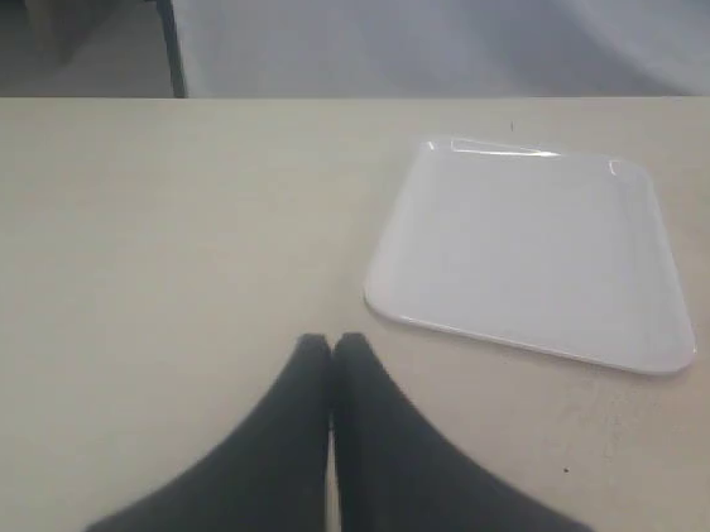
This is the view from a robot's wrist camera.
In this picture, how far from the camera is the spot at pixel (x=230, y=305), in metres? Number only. 0.403
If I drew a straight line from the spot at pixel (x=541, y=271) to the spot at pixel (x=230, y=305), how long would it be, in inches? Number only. 8.4
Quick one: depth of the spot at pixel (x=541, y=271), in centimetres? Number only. 43.4
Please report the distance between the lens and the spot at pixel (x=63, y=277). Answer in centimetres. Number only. 42.2
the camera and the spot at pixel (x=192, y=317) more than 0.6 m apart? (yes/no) No.
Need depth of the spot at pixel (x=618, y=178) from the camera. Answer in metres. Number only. 0.532
